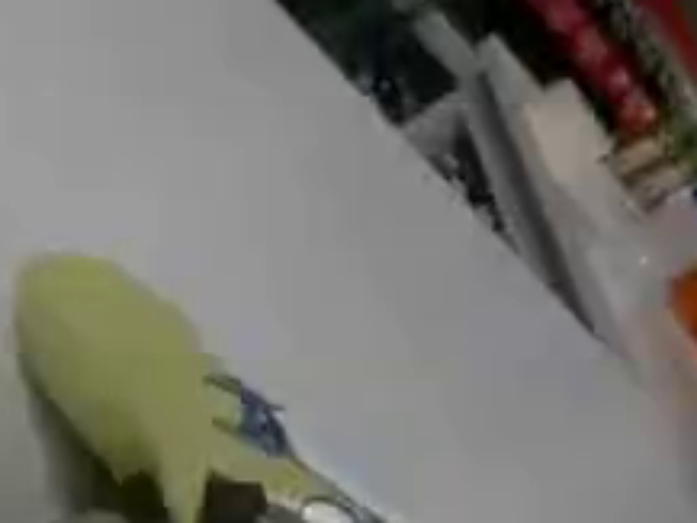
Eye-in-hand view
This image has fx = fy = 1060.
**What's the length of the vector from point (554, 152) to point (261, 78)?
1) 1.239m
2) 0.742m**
2

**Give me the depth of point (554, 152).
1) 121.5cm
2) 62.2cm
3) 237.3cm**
1

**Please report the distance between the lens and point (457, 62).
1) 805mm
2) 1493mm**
2

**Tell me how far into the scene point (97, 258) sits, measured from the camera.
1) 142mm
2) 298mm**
2

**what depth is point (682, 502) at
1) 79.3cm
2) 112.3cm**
1

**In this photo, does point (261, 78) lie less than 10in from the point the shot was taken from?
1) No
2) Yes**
1

